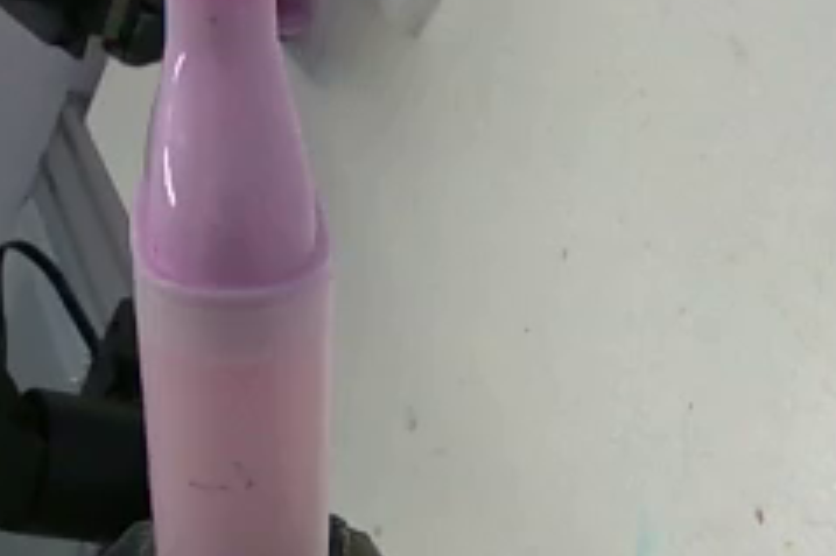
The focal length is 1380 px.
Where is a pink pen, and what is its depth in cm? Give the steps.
Pixel: (229, 232)
Edges: (149, 420), (327, 408)
Size in the image = sqrt((327 - 149)^2 + (420 - 408)^2) = 178 px
Actual size ≈ 1.3 cm
Distance = focal length * actual size / size in the image = 1380 * 1.3 / 178 = 10.1 cm
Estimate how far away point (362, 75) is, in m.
0.526
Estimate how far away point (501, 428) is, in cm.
42.0
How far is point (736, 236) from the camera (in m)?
0.351
